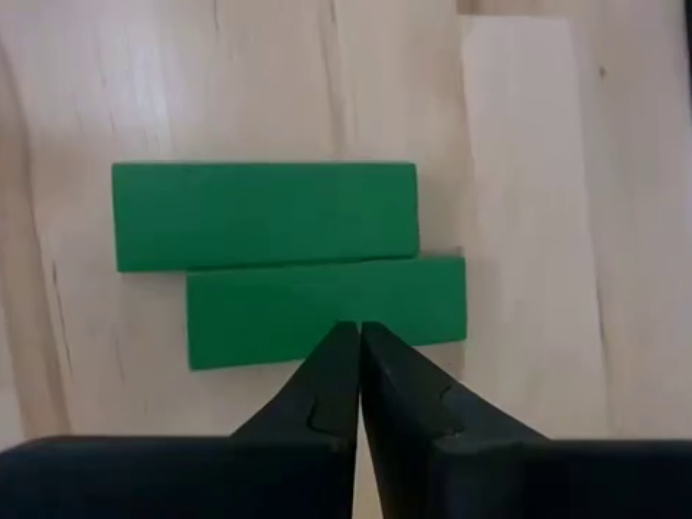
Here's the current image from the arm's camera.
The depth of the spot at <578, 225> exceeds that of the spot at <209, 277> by 0.051 meters.
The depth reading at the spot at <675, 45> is 0.177 meters.
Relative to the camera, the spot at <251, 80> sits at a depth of 0.125 meters.
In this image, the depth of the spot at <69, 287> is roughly 0.111 meters.
